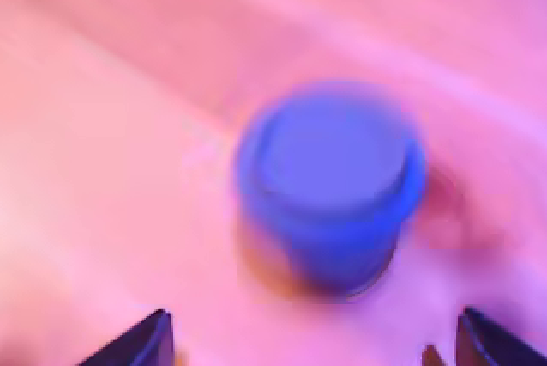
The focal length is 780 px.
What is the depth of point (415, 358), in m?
0.169
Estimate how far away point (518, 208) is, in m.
0.188
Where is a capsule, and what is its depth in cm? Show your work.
Position in the image: (328, 181)
Edge pixels: (275, 239), (402, 112)
Size in the image = sqrt((402 - 275)**2 + (239 - 112)**2) = 180 px
True size ~ 3.6 cm
Distance from the camera = focal length * true size / size in the image = 780 * 3.6 / 180 = 15.6 cm
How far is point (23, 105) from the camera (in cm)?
21.7
